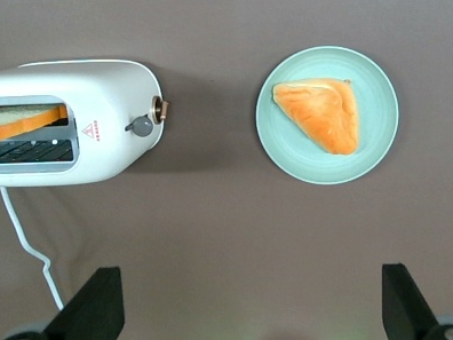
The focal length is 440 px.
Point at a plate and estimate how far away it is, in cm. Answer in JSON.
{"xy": [293, 151], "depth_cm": 64.0}
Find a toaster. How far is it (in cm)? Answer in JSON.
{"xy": [110, 123], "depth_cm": 48.6}
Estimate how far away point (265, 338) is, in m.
0.712
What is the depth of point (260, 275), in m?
0.690
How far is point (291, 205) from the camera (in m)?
0.666
